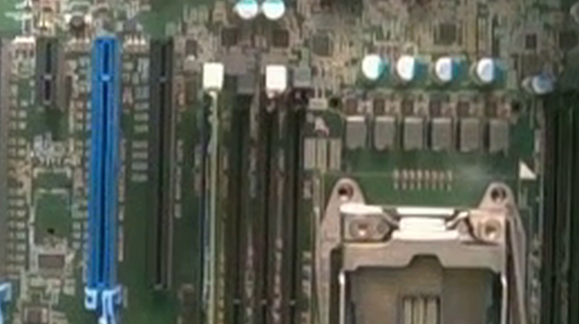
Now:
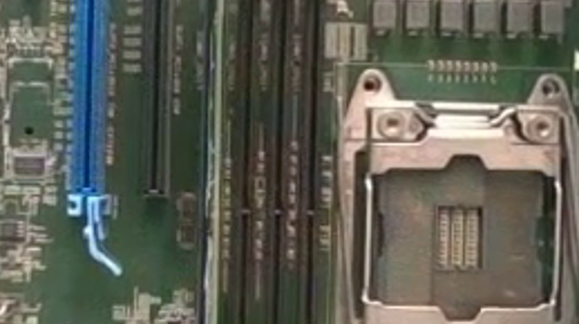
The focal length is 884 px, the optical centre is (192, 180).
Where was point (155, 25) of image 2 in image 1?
[159, 141]
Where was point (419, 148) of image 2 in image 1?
[385, 249]
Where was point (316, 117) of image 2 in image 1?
[297, 220]
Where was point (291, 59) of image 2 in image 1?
[276, 170]
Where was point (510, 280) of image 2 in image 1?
out of view
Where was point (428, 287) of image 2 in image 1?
out of view
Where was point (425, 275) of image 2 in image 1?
out of view
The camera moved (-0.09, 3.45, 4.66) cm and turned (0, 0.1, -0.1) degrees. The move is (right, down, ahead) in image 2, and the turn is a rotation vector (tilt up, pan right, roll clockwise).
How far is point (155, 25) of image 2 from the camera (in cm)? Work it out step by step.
Match in image 1: (159, 141)
Lens distortion: small
Corrected for the turn = (159, 141) rotated by (0, -0.1, 0.1) degrees = (158, 141)
Disparity in y = 141 - 25 = 116 px
Pixels from centre = 141 - 180 = -39 px
Depth = (focal length * move down - pixels from centre * move ahead) / disparity = (884 * 3.45 - (-39) * 4.66) / 116 = (3049.8 - (-181.74)) / 116 = 3231.54 / 116 = 27.9 cm
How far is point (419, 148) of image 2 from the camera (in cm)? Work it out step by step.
Match in image 1: (385, 249)
Lens distortion: small
Corrected for the turn = (385, 249) rotated by (0, -0.1, 0.1) degrees = (383, 249)
Disparity in y = 249 - 148 = 101 px
Pixels from centre = 249 - 180 = 69 px
Depth = (focal length * move down - pixels from centre * move ahead) / disparity = (884 * 3.45 - 69 * 4.66) / 101 = (3049.8 - 321.54) / 101 = 2728.26 / 101 = 27.0 cm
